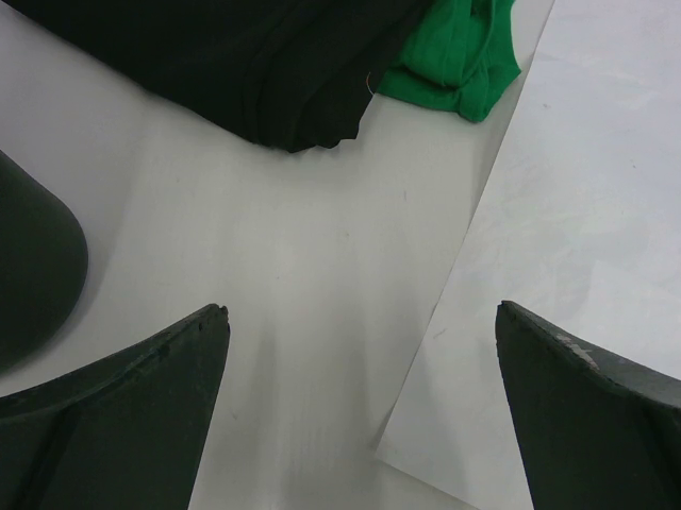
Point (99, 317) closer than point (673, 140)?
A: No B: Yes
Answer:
B
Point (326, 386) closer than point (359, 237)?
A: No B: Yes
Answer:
B
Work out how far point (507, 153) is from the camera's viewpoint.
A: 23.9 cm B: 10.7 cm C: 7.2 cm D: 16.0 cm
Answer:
A
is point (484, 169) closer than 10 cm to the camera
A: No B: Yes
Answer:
A
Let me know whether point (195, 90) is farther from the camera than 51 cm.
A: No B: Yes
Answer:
A
